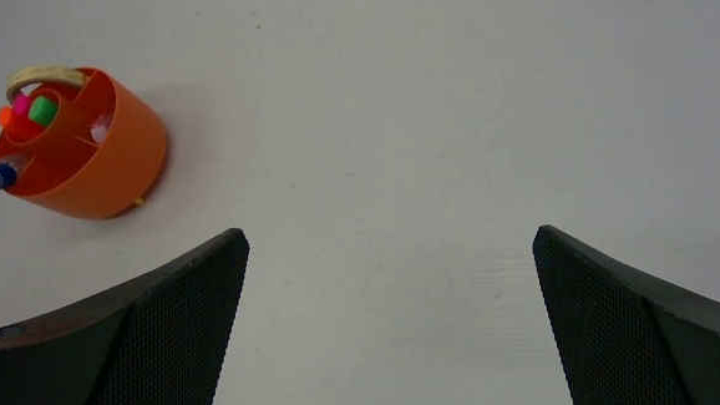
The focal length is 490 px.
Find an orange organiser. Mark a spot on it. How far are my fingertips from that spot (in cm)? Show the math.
Where the fingertips would meet: pixel (390, 225), depth ≈ 14.9 cm
Orange organiser: pixel (76, 176), depth ≈ 45.1 cm
Forward = object depth − fingertip depth = 45.1 − 14.9 = 30.2 cm
Right of the fingertips ≈ -29.5 cm
Down from the fingertips ≈ -0.8 cm
Total distance = √(forward² + right² + down²) = √(30.2² + (-29.5)² + (-0.8)²) = 42.2 cm
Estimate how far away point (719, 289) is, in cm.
35.8
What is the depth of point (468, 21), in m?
0.526
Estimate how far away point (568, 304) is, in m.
0.118
